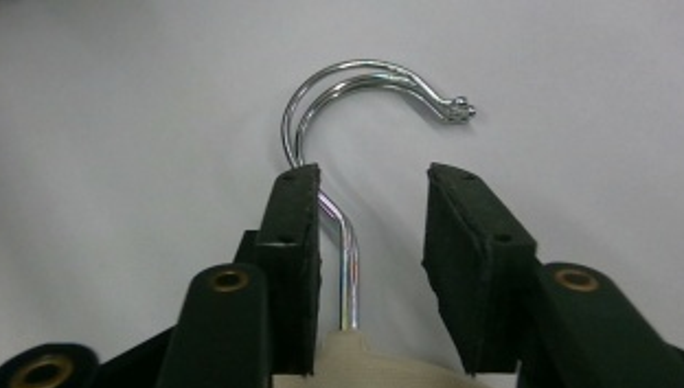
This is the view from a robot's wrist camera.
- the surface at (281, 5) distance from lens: 16.4 cm
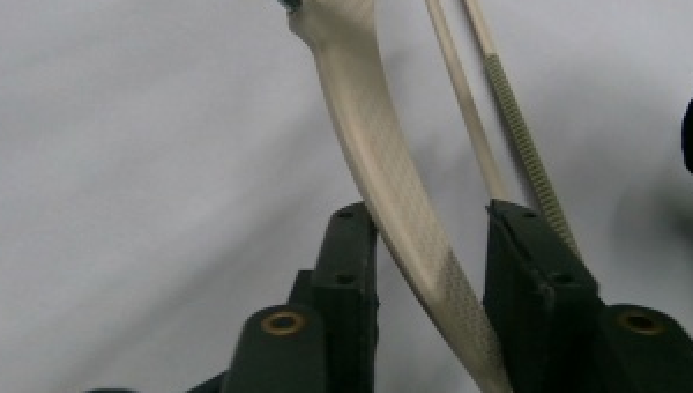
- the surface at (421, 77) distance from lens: 19.8 cm
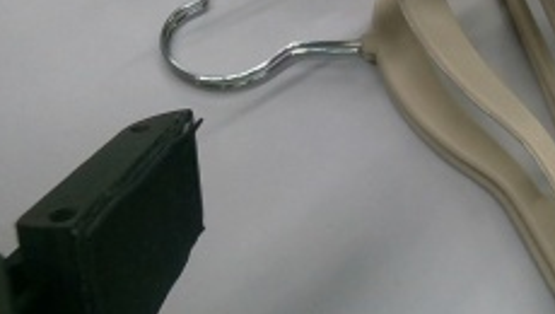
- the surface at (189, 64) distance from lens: 20.3 cm
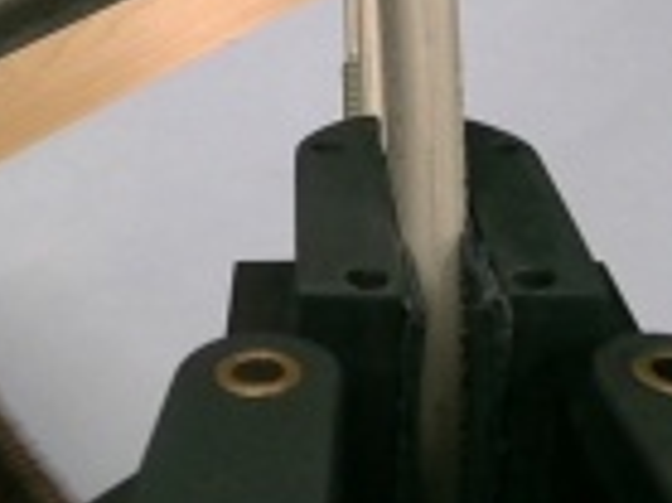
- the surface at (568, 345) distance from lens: 8.2 cm
